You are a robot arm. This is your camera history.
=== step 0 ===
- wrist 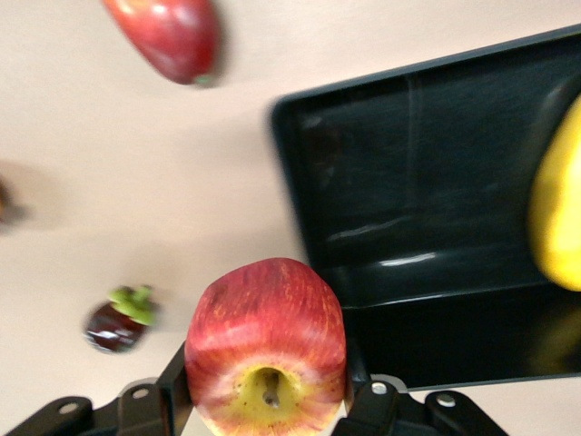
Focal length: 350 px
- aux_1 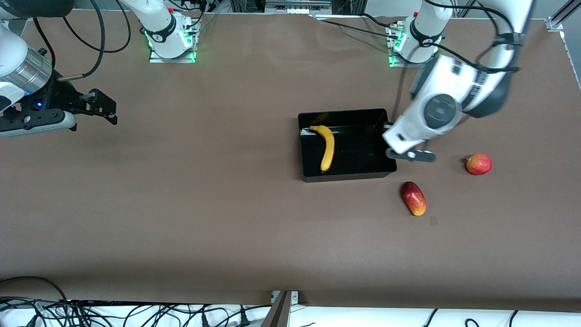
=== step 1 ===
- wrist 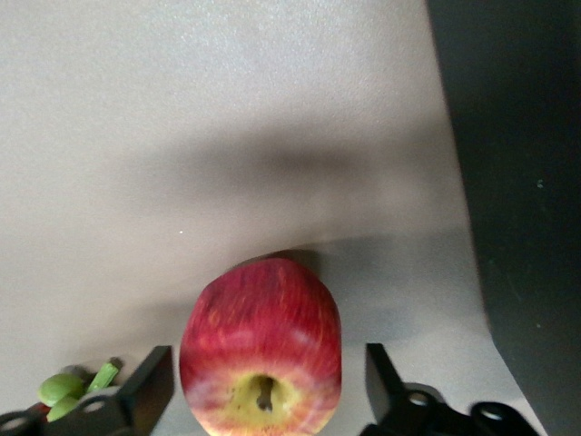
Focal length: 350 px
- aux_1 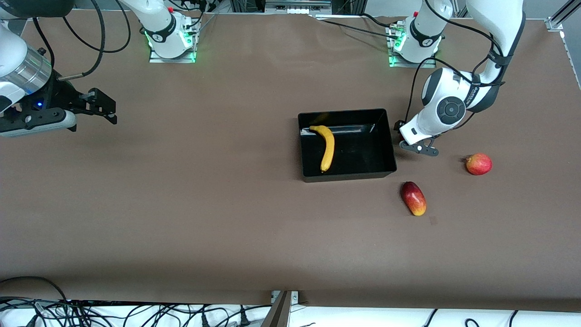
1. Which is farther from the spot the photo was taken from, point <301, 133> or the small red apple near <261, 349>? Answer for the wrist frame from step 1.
point <301, 133>
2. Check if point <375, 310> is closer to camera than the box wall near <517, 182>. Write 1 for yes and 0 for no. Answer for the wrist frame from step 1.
0
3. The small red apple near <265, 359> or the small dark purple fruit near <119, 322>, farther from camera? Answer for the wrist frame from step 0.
small dark purple fruit
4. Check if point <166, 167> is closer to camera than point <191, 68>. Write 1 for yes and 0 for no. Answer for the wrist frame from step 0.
0
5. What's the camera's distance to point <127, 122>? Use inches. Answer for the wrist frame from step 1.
5.9
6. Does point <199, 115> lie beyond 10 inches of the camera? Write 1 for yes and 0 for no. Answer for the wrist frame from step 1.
0
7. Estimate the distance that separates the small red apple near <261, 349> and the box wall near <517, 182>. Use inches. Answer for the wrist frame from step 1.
3.8
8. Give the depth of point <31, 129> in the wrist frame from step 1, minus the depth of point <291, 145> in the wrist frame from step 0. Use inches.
-5.6
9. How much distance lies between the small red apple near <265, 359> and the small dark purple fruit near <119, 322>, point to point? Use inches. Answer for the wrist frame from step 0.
11.1
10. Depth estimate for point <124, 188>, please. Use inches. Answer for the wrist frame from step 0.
13.1
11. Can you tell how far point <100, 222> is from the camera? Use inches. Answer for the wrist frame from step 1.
6.6
